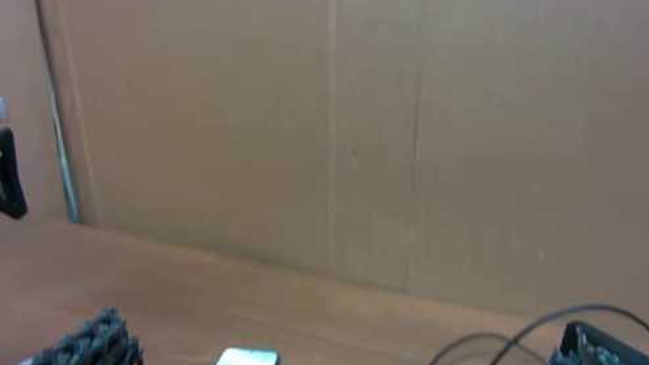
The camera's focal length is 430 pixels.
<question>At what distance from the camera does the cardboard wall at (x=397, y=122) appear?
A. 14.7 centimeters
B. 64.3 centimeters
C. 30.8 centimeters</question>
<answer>B. 64.3 centimeters</answer>
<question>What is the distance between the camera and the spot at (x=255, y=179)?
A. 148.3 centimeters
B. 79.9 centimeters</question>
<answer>B. 79.9 centimeters</answer>
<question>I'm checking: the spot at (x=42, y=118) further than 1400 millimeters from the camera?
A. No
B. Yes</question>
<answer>A. No</answer>
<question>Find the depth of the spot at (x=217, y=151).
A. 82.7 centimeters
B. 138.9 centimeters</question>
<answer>A. 82.7 centimeters</answer>
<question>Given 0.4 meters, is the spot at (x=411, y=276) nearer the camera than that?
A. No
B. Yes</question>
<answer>A. No</answer>
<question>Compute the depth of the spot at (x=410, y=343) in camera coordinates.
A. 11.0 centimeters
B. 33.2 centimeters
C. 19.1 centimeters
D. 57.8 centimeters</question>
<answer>D. 57.8 centimeters</answer>
